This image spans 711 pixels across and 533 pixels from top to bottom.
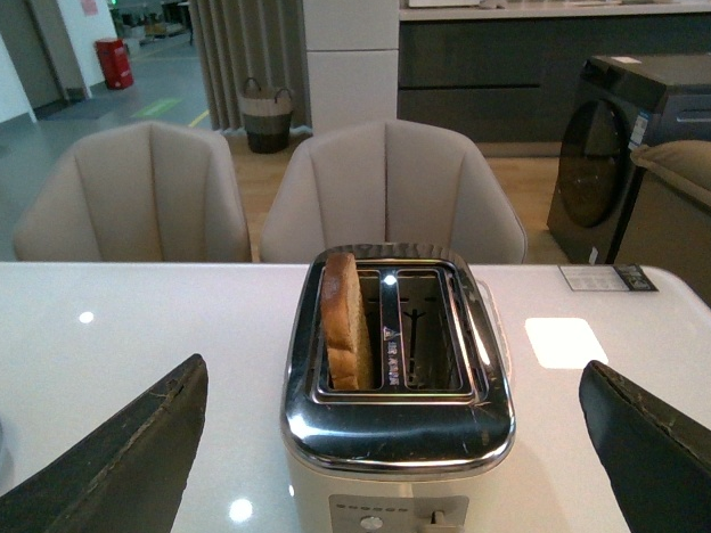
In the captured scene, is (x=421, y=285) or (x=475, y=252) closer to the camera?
(x=421, y=285)

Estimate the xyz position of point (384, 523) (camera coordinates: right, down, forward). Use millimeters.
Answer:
(18, 156, 272)

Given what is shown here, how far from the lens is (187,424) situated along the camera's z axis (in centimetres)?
8.8

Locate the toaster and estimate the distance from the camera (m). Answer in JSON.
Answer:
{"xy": [395, 450], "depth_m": 0.255}

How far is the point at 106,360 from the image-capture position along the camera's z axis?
59.3cm

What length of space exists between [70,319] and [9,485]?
28.1 centimetres

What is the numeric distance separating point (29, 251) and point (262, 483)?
0.721m

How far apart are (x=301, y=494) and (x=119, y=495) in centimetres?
24.0

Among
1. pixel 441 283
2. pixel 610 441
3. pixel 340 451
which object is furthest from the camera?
pixel 441 283

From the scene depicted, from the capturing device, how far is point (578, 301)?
0.685m

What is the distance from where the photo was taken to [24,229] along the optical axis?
2.809ft

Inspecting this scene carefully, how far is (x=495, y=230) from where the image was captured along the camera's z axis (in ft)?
2.757

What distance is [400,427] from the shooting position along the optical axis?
0.266 metres

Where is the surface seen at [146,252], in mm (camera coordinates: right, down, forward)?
(-453, -31, 980)

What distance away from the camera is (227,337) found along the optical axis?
626 millimetres

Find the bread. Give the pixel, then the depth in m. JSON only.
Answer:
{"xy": [342, 324], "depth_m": 0.298}

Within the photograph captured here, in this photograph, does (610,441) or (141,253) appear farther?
(141,253)

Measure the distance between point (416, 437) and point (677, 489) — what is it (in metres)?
0.199

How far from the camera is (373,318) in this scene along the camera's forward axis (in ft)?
1.362
